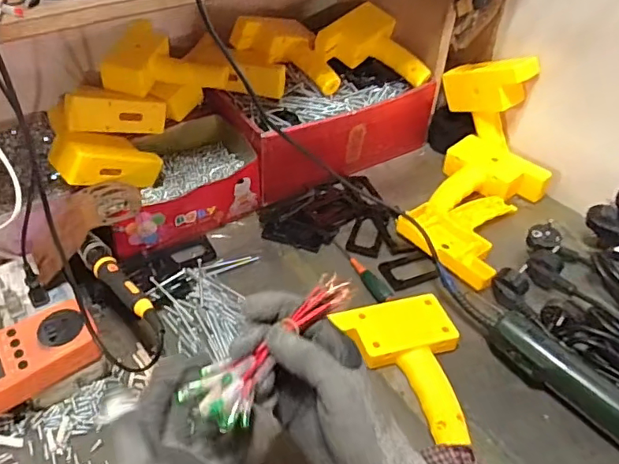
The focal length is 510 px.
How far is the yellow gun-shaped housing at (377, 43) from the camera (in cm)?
75.6
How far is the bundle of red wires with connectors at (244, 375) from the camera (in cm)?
33.3
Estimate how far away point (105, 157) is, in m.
0.61
